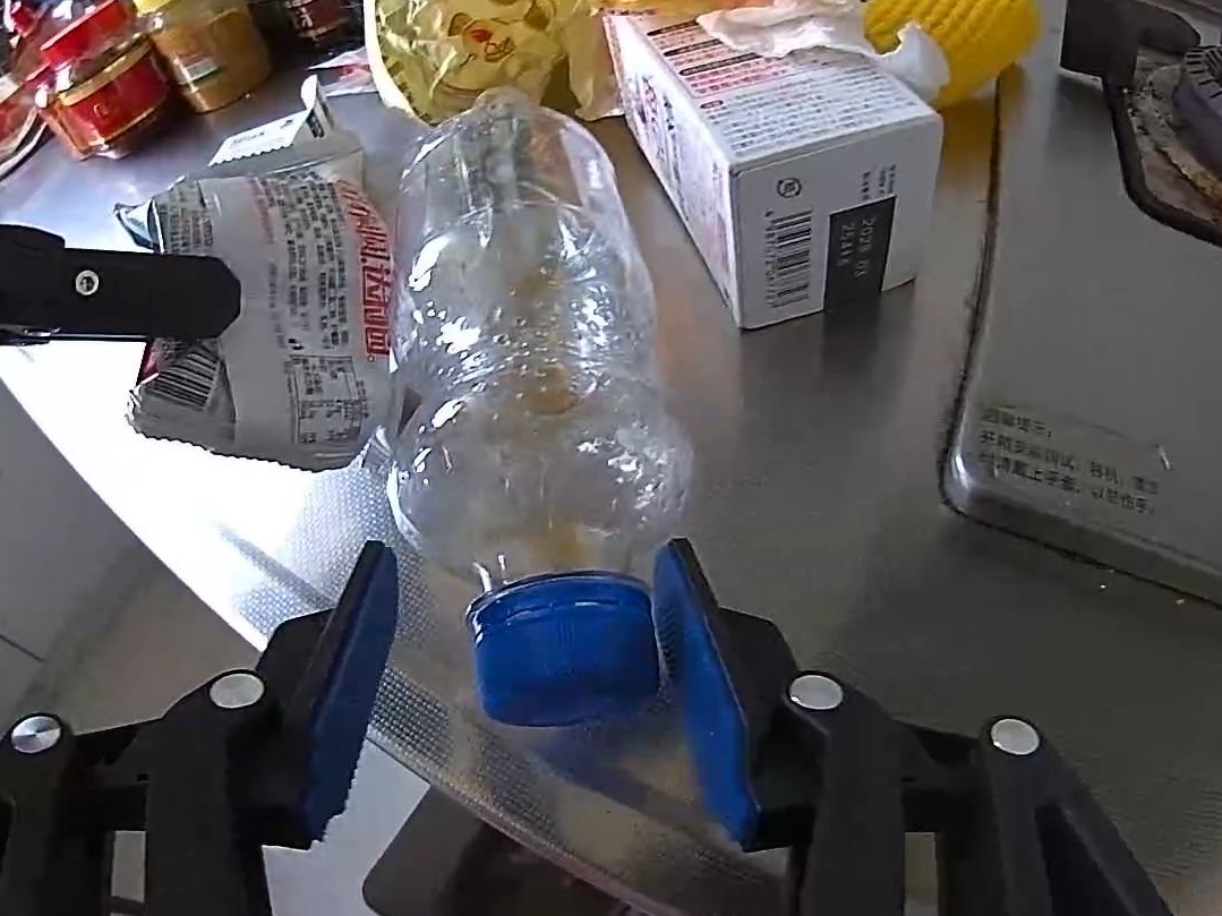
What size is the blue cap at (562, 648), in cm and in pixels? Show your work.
True size ≈ 2.9 cm
Opposite edges: (476, 662), (655, 634)
Size in the image = √((655 - 476)² + (662 - 634)²) = 181 px
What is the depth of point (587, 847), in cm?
11.2
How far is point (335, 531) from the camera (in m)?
0.176
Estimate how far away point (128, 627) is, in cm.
115.9
